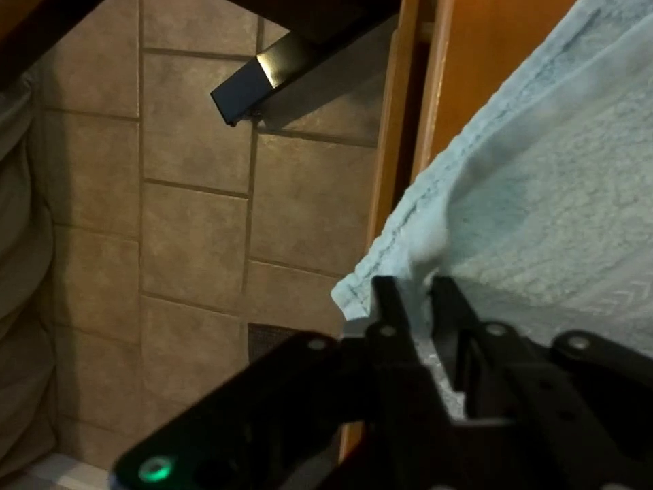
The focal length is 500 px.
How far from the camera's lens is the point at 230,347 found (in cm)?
136.7

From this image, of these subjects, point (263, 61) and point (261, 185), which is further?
point (261, 185)

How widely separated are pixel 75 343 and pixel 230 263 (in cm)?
63.4

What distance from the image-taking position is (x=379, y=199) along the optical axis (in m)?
0.332

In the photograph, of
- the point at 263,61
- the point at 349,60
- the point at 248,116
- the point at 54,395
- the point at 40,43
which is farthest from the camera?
the point at 54,395

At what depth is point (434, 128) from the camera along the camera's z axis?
0.199m

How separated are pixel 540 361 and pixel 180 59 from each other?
1265 mm

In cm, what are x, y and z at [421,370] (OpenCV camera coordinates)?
(2.0, 2.6, 10.3)

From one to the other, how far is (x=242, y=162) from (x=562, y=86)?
3.618 feet

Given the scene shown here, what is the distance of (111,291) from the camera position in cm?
144.7

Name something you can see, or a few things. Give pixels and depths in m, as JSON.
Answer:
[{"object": "cloth", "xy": [593, 204], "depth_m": 0.185}]

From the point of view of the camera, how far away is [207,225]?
1.300 metres

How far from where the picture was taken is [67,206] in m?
1.420

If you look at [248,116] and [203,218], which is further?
[203,218]

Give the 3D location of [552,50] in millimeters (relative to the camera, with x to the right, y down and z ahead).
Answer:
(80, -69, 178)

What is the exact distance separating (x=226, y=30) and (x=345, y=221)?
524 mm

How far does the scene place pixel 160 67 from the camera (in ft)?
4.030

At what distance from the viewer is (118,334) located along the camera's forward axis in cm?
147.9
